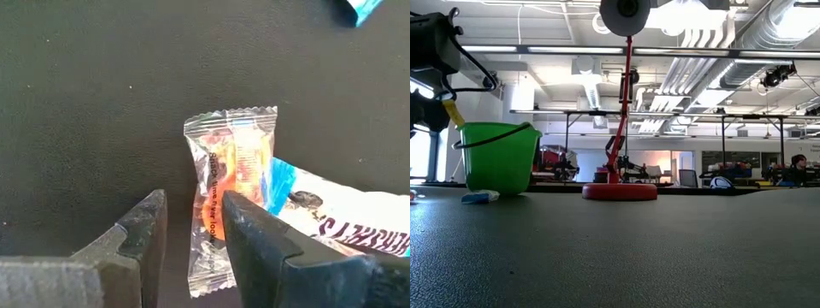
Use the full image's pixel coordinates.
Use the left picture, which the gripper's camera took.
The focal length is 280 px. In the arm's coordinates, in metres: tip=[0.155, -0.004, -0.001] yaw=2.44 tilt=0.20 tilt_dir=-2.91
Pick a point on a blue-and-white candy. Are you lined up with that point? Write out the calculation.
Blue-and-white candy: at (345, 220)
Spot straight below the gripper: (196, 201)
Gap right in the picture ≈ 0.071 m
Gap up in the picture ≈ -0.014 m
Picture right, in the arm's axes = (cos(yaw), sin(yaw)) = (cos(2.44), sin(2.44)) = (-0.764, 0.645)
Picture up, in the arm's axes = (-sin(yaw), cos(yaw)) = (-0.645, -0.764)
Move = gap right × picture right + gap up × picture up = 0.071 × (-0.764, 0.645) + (-0.014) × (-0.645, -0.764) = (-0.045, 0.056) m
New position = tip + move = (0.155, -0.004) + (-0.045, 0.056) = (0.110, 0.052) m
Distance to move = √((-0.045)² + 0.056²) = 0.072 m
Lined up (within 0.02 m)? 0.072 ≥ 0.02, so no
